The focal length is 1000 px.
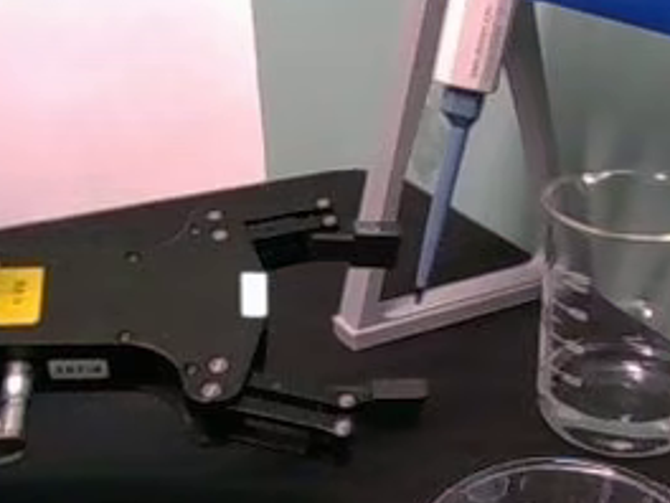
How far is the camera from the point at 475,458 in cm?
46.5

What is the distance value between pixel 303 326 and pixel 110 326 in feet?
0.893

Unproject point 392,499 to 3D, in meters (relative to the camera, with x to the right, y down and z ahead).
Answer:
(0.026, 0.110, 0.441)

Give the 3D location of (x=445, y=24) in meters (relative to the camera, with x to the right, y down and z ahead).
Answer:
(0.052, -0.104, 0.463)

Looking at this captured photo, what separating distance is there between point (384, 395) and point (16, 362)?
11.4 centimetres

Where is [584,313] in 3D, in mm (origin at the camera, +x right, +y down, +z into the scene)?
(113, 28, 442)

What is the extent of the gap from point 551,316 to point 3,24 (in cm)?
69.0

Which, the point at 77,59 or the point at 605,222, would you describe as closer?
the point at 605,222

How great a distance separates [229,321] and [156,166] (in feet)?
2.501

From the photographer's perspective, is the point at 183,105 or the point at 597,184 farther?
the point at 183,105

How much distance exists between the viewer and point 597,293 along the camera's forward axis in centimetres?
43.3

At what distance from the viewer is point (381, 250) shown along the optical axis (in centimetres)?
38.1

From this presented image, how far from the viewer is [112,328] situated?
1.089 feet

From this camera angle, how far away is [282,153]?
42.18 inches

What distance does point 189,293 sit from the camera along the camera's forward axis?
34.5 cm

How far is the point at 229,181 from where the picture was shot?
111.3 cm

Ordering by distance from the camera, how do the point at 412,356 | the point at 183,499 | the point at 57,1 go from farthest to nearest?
the point at 57,1, the point at 412,356, the point at 183,499

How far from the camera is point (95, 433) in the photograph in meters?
0.506

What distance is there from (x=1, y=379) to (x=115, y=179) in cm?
75.1

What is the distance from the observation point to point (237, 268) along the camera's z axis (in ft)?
1.166

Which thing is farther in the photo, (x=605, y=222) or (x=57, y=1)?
(x=57, y=1)

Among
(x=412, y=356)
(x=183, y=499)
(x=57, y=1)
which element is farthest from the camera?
(x=57, y=1)

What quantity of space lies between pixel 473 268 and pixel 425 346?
0.117m
